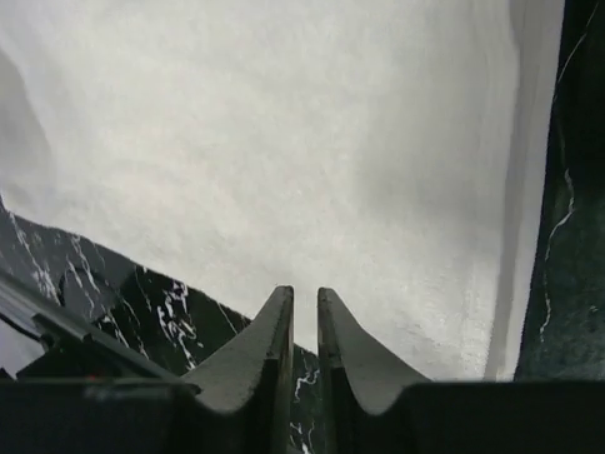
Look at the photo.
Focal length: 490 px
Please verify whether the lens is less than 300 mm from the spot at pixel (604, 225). Yep.
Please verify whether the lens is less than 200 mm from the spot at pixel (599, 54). Yep.
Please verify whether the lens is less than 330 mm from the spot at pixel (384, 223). Yep.
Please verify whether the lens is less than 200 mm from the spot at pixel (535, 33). Yep.
